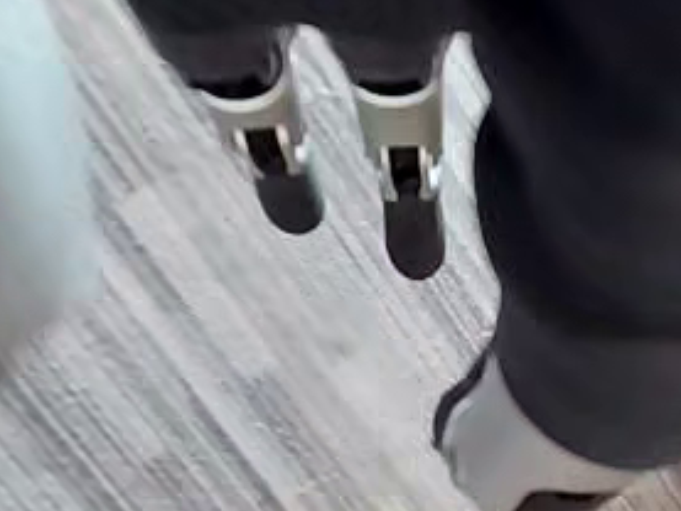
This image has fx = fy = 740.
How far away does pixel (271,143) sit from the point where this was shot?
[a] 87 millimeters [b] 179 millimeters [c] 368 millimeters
b
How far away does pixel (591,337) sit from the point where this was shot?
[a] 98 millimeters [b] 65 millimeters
b
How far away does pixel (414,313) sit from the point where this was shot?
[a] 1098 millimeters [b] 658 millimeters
b
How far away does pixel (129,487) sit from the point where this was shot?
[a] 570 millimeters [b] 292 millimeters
a
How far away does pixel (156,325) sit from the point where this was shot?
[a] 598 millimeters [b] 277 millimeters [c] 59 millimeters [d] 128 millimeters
a
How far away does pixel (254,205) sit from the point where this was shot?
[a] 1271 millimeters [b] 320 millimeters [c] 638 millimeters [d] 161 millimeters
c
